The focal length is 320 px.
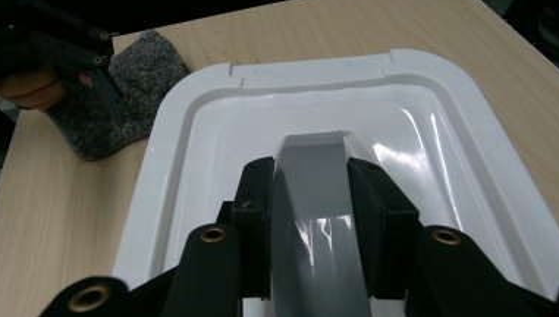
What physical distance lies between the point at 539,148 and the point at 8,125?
1.561m

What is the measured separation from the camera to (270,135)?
0.504 ft

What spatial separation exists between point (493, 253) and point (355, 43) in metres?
0.345

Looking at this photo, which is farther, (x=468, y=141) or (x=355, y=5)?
(x=355, y=5)

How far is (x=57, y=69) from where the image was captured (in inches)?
10.23

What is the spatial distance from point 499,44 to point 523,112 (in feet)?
0.356

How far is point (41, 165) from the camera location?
326 mm

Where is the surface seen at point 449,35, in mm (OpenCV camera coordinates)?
(211, -152, 394)

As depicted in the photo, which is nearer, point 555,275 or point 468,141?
point 555,275

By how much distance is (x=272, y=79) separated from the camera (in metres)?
0.175

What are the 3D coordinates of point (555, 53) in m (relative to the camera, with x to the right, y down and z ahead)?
(1.111, -0.423, 1.282)

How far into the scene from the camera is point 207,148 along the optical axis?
0.491ft

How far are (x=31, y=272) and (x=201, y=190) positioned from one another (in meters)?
0.235

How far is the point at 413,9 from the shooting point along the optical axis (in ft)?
1.412

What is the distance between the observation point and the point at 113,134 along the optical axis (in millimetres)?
321

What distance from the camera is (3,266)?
0.267 m

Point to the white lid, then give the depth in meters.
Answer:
(414, 140), 0.154 meters

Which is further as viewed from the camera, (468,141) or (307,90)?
(307,90)
